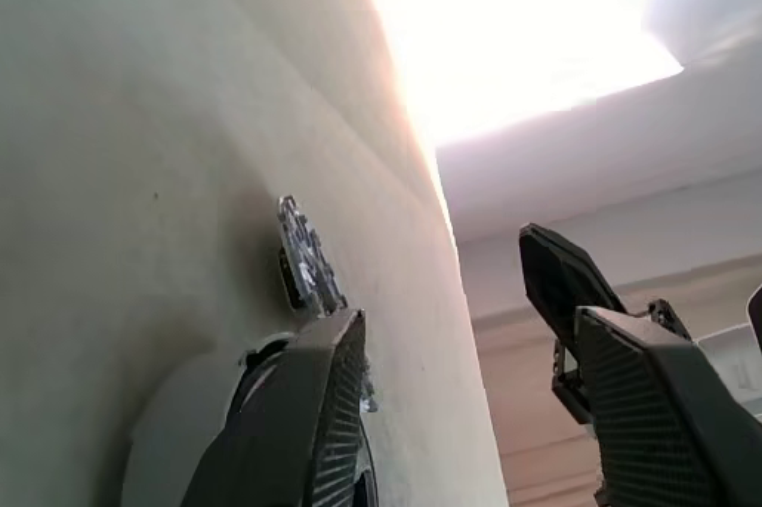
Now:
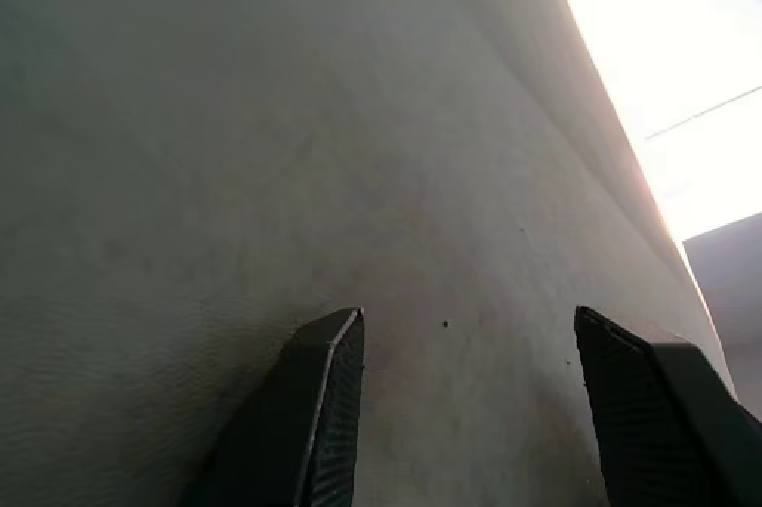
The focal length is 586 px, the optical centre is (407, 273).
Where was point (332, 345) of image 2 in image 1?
on the gripper
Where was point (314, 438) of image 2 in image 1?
on the gripper
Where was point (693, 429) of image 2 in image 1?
on the gripper
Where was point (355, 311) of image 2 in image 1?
on the gripper
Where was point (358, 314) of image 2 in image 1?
on the gripper
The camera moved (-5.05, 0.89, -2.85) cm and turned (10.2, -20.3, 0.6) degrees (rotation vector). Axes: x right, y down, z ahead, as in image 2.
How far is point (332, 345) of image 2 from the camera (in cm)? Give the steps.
In image 1: it moves with the camera, so can't triangulate
Depth by eye ≈ 8.4 cm
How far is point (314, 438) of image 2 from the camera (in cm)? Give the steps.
In image 1: it moves with the camera, so can't triangulate
Depth by eye ≈ 6.7 cm
